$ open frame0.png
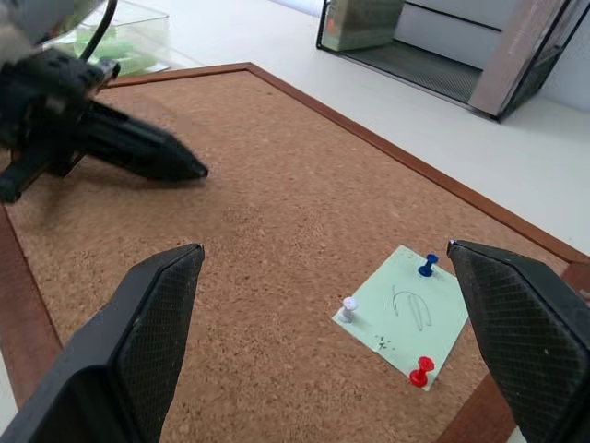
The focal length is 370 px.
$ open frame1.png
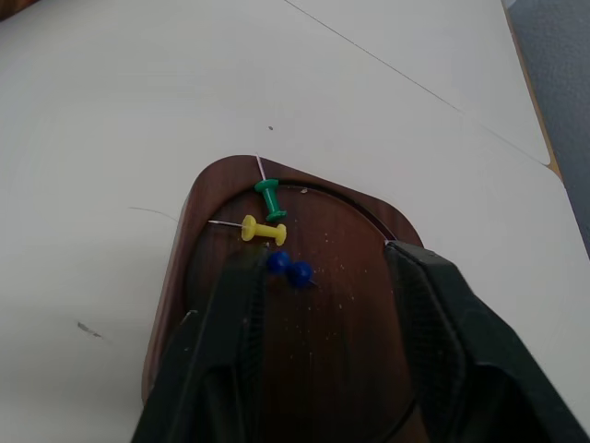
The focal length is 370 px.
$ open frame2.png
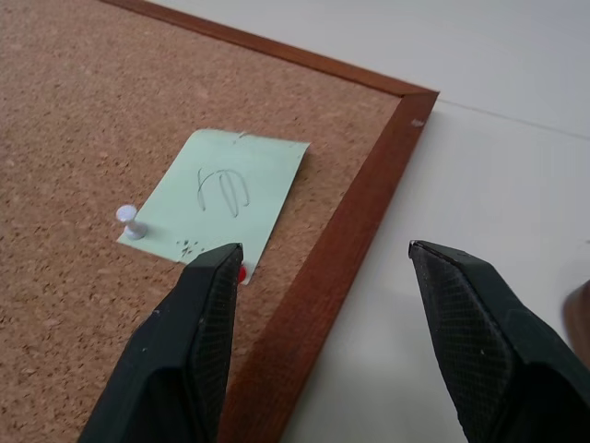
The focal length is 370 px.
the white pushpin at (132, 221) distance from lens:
4.8 inches
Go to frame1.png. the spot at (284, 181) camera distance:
5.3 inches
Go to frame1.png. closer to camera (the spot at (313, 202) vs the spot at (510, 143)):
the spot at (313, 202)
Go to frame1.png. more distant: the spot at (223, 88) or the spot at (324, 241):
the spot at (223, 88)
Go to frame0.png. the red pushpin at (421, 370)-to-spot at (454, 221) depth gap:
3.8 inches
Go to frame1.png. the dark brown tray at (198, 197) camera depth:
4.9 inches
